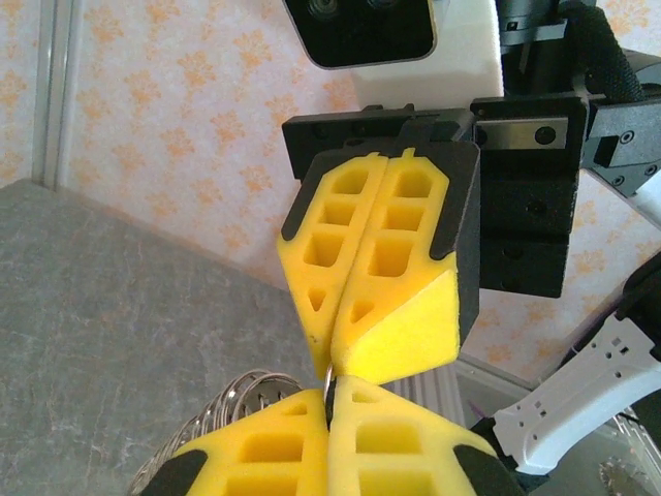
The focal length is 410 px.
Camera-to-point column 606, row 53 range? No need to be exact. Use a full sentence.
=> Measured from the camera, point column 606, row 53 is 173 millimeters away.
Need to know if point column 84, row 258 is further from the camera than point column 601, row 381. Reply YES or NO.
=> YES
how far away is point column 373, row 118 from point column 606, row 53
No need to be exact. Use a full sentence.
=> Taking depth into account, point column 606, row 53 and point column 373, row 118 are 116 millimeters apart.
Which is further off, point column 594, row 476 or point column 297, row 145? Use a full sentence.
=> Of the two, point column 594, row 476 and point column 297, row 145, the farther is point column 594, row 476.
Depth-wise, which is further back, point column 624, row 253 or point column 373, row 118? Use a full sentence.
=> Of the two, point column 624, row 253 and point column 373, row 118, the farther is point column 624, row 253.
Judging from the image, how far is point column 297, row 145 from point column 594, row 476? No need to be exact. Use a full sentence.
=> The 3D distance between point column 297, row 145 and point column 594, row 476 comes to 734 millimeters.
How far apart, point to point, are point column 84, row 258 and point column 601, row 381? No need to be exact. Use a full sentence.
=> In the real scene, point column 84, row 258 and point column 601, row 381 are separated by 667 millimeters, point to point.
